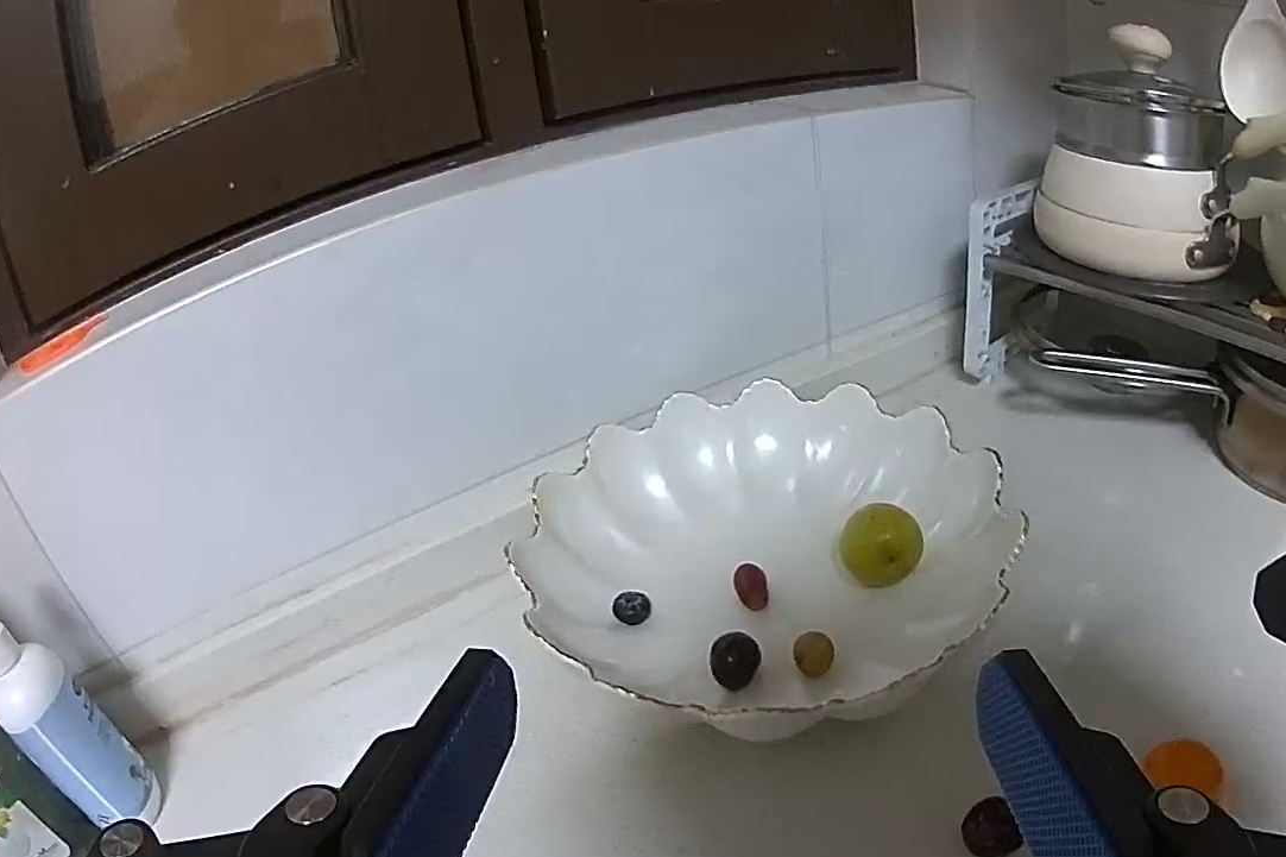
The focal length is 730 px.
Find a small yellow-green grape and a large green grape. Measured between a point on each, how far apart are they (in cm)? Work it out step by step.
Small yellow-green grape: at (814, 651), depth: about 36.8 cm
Large green grape: at (882, 544), depth: about 40.5 cm
Offset across the image: about 6.6 cm
Depth offset = 40.5 - 36.8 = 3.7 cm
Distance = sqrt(offset across the image^2 + depth offset^2) = sqrt(6.6^2 + 3.7^2) = 7.6 cm
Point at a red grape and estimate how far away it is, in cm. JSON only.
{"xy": [751, 586], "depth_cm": 41.8}
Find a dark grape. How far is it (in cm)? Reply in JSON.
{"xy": [733, 660], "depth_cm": 36.4}
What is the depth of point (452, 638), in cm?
43.0
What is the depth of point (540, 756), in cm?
35.3
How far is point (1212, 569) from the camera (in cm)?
40.6
